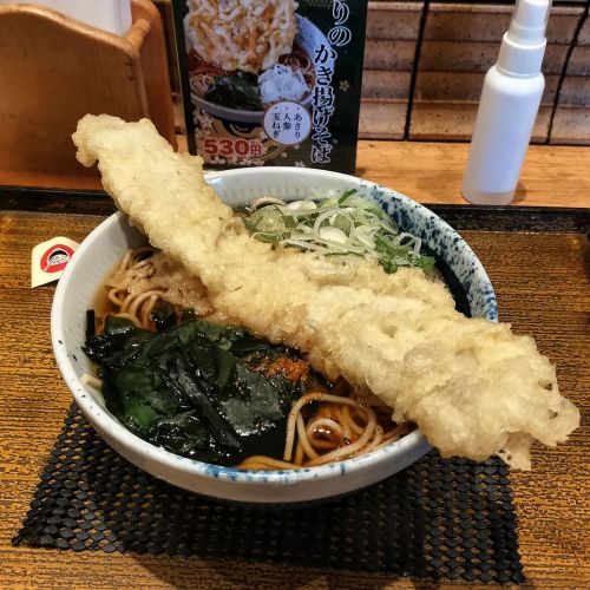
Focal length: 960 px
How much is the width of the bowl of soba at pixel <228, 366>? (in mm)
around 191 millimetres
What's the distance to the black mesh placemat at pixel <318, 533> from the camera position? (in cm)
around 40.4 centimetres
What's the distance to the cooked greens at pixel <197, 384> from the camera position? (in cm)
around 42.1 centimetres
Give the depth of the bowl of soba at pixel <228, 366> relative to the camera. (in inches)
around 16.8 inches
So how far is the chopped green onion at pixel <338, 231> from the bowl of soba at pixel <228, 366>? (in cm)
around 9.5 centimetres
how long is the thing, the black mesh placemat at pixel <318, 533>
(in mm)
around 206 millimetres
